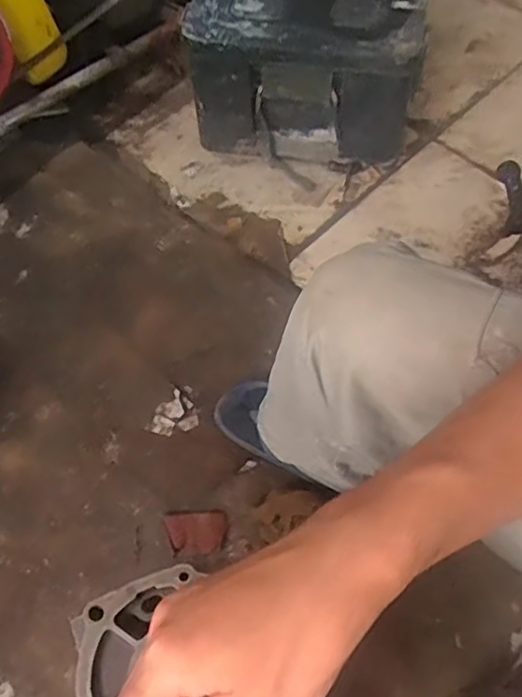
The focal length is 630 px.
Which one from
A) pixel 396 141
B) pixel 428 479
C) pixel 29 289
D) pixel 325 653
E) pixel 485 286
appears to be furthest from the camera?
pixel 396 141

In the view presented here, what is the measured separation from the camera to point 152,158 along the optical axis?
113.5 cm

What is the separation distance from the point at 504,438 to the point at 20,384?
791 millimetres

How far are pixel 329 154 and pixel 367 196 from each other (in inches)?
4.11

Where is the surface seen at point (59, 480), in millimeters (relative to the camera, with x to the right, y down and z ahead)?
(-277, 182, 855)

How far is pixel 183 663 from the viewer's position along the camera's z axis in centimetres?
23.6

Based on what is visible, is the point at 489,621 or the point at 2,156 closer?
the point at 489,621

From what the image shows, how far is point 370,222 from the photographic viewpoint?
41.68 inches

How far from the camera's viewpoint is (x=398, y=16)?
93.1cm

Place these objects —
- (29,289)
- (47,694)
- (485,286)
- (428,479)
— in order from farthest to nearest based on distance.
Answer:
1. (29,289)
2. (47,694)
3. (485,286)
4. (428,479)

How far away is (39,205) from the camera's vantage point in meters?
1.07

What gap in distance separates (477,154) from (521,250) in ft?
0.72

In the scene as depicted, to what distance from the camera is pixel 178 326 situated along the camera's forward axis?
0.97 metres

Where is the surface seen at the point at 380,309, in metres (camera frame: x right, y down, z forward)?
(0.071, -0.023, 0.379)

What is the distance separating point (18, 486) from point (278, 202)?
2.020 feet

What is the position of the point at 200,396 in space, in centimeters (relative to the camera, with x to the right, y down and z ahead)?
(-8.8, 7.1, 91.2)

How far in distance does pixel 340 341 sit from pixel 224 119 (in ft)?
2.59

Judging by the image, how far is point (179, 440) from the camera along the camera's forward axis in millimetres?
882

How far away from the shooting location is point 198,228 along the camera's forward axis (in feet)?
3.48

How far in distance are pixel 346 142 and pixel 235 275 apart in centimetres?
31.3

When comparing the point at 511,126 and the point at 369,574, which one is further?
the point at 511,126

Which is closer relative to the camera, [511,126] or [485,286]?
[485,286]

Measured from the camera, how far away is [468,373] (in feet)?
1.21
